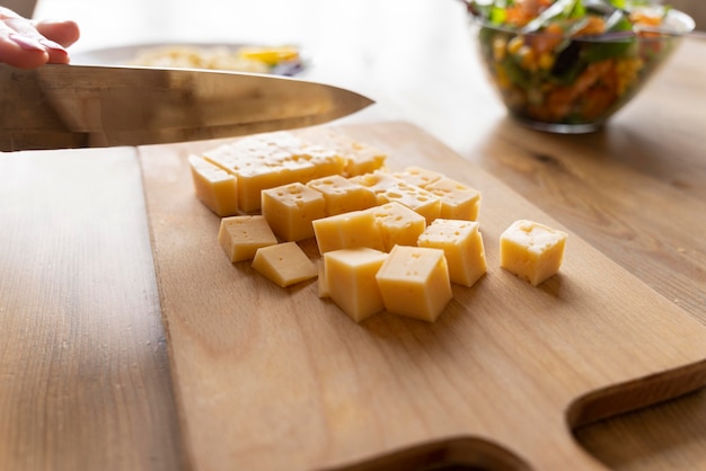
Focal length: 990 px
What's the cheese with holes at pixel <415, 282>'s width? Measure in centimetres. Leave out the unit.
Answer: 2.4
